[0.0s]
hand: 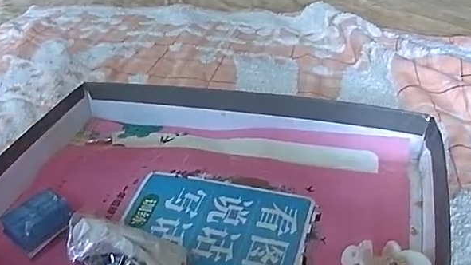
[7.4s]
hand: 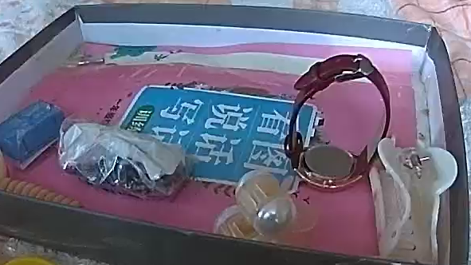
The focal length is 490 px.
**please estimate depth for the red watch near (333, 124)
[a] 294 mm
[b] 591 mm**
a

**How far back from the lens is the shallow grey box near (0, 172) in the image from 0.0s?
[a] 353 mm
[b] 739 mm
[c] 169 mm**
a

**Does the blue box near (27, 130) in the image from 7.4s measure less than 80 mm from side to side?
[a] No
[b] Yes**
b

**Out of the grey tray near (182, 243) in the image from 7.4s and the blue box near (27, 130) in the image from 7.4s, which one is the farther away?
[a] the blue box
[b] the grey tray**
a

